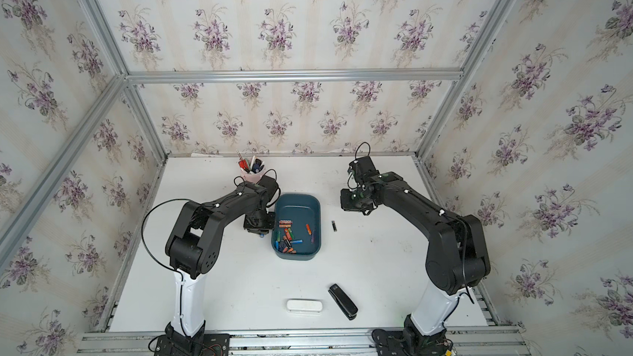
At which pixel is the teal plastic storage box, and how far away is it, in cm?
(306, 226), 98.7 cm
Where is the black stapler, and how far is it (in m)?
(343, 302), 0.793 m
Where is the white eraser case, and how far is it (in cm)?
(306, 306), 79.0 cm
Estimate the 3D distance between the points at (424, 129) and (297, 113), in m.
0.565
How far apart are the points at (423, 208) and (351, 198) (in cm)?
28.5
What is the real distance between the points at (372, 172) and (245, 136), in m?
0.636
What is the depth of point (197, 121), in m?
1.129
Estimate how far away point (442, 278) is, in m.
0.500
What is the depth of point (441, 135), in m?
1.144
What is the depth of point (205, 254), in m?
0.528
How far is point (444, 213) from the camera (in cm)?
53.1
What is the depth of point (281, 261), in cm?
91.7
